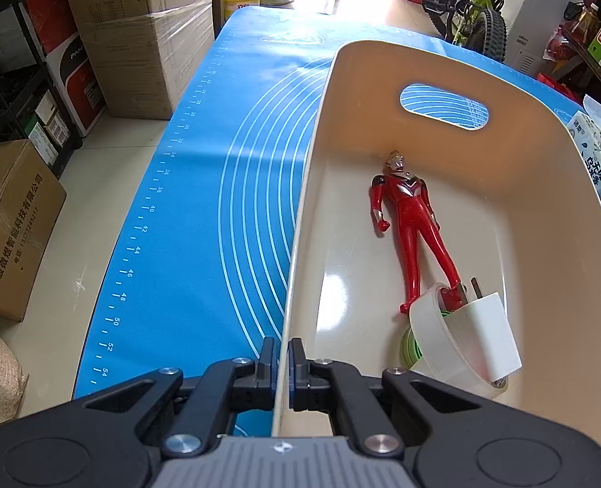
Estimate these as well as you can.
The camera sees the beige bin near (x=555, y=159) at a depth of 8.4 in.
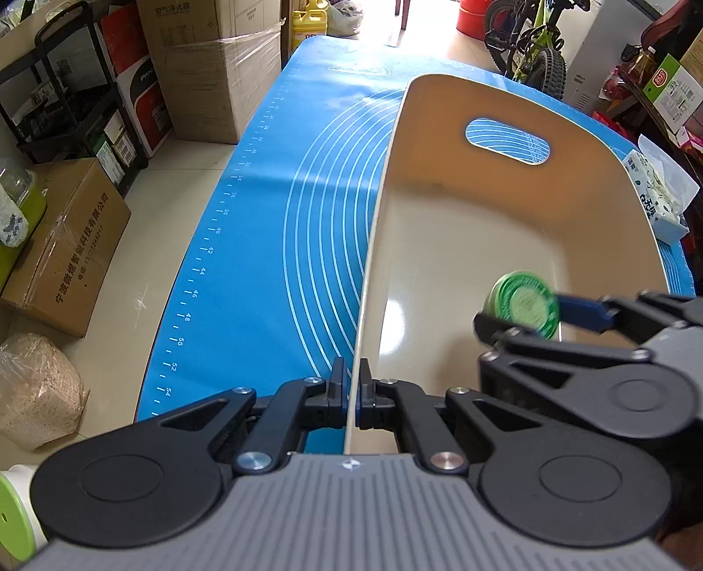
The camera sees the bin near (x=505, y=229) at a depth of 11.3 in.
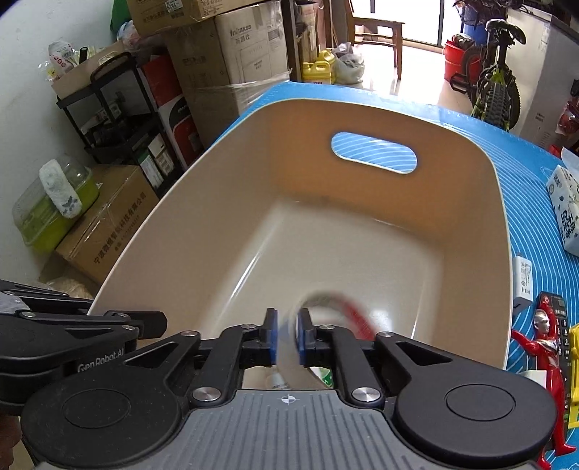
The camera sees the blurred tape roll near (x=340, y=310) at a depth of 8.9 in.
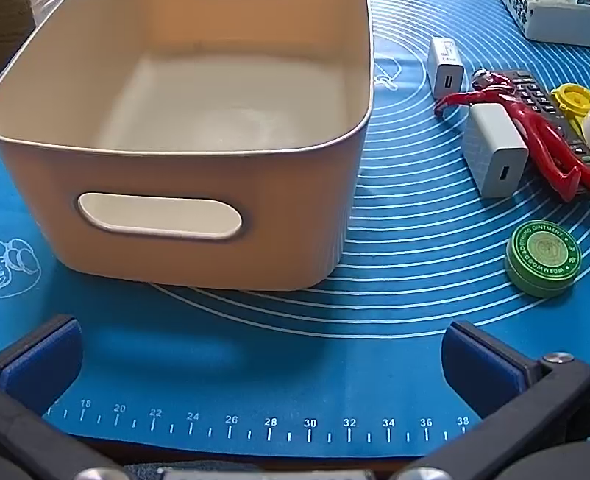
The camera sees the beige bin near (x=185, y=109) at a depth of 16.9 in.
